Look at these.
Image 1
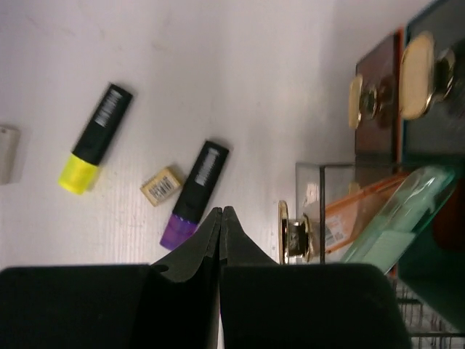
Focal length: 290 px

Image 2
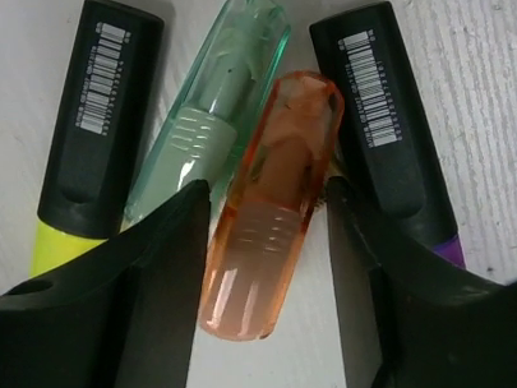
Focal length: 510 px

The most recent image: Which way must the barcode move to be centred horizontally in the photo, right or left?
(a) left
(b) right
a
